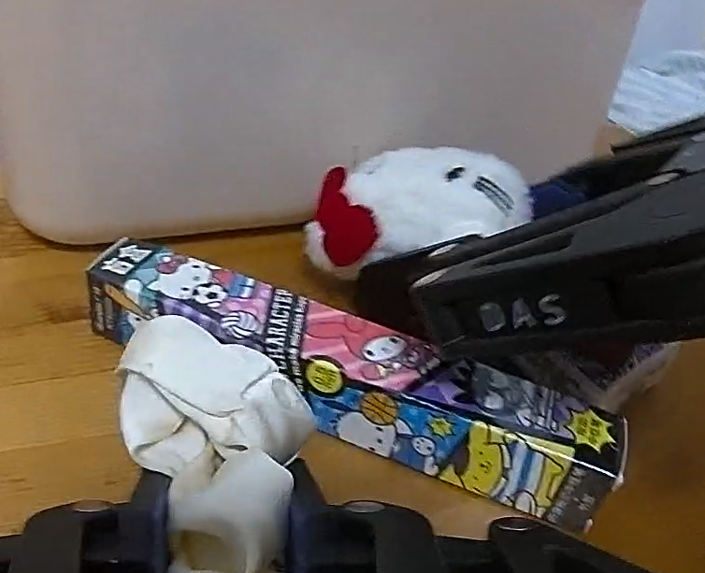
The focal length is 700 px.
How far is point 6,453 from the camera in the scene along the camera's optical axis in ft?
0.542

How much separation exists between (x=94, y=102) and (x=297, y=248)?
9.8 centimetres

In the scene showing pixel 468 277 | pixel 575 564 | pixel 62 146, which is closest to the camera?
pixel 575 564

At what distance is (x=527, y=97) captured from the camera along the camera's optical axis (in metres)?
0.276

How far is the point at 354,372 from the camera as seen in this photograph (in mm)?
180

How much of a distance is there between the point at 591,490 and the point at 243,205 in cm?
15.7

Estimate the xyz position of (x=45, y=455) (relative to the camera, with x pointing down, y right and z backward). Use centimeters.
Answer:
(4.5, -8.0, -16.8)

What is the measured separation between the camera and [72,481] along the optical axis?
16.3cm

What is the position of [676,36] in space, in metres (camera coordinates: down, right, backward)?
(-0.292, 0.395, -0.729)

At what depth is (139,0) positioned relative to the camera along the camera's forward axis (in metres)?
0.188

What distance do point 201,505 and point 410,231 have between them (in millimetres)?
114

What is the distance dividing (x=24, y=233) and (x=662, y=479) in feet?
0.808

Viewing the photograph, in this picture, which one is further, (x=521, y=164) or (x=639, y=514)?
(x=521, y=164)

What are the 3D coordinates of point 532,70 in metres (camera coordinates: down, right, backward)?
(-0.086, 0.075, -0.267)

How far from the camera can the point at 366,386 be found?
0.585 feet

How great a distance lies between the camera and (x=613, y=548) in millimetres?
173

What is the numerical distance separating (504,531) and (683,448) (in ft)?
0.472

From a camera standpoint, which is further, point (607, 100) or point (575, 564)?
point (607, 100)

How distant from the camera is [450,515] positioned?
175mm

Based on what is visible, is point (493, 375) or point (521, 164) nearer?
point (493, 375)

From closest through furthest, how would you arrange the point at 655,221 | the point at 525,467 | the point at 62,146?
the point at 655,221 → the point at 525,467 → the point at 62,146

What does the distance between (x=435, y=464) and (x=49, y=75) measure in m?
0.162

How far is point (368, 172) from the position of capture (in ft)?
0.748
